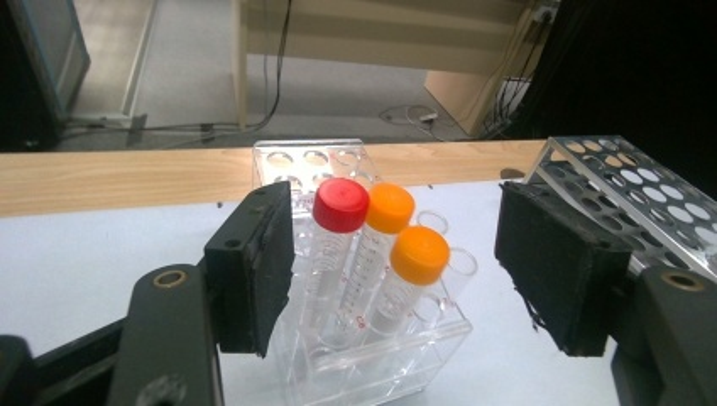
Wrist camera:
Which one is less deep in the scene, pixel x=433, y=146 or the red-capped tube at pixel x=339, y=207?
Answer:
The red-capped tube at pixel x=339, y=207.
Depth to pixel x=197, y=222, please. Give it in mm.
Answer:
276mm.
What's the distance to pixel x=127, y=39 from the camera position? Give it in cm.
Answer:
198.5cm.
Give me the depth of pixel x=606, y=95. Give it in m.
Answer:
1.191m.
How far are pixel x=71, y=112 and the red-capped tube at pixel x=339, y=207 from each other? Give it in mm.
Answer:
1684mm.
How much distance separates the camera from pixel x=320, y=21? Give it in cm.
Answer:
133.9cm.
